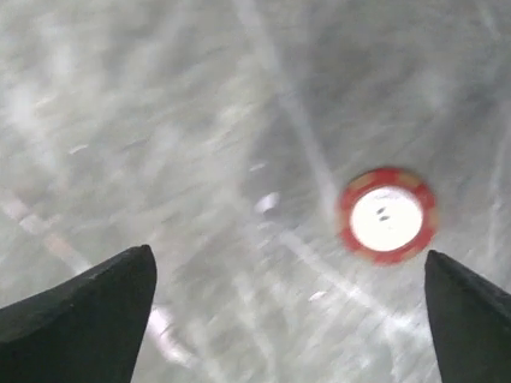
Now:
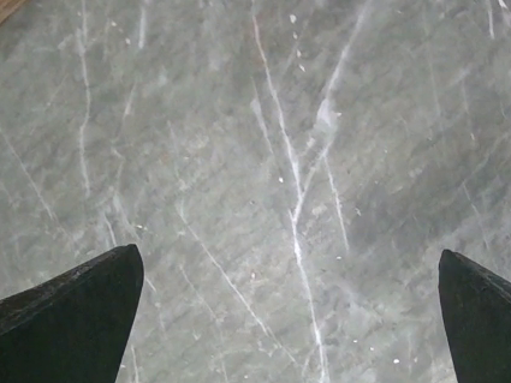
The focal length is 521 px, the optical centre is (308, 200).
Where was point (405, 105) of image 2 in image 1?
out of view
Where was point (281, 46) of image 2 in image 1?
out of view
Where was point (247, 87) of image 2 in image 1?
out of view
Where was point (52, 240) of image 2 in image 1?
out of view
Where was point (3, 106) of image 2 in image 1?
out of view
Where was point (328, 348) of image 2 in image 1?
out of view
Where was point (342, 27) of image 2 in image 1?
out of view
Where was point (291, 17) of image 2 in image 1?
out of view
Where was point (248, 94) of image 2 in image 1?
out of view
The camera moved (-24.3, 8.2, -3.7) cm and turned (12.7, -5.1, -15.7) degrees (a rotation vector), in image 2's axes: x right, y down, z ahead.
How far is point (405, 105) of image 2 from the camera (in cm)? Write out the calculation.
Same point in image 1: out of view, so can't triangulate
Estimated depth: about 29.3 cm
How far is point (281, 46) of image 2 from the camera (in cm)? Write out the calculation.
Same point in image 1: out of view, so can't triangulate
Estimated depth: about 30.9 cm
